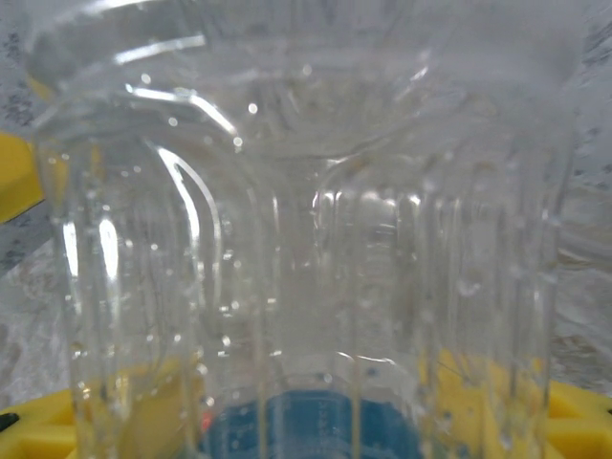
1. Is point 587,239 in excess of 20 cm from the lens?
Yep.
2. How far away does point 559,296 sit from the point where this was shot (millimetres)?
388 mm.
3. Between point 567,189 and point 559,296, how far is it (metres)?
0.159 m.
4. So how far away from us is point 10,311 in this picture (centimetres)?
53.2 cm.
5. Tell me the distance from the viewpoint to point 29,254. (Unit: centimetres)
60.4 cm.
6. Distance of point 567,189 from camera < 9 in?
Nope.
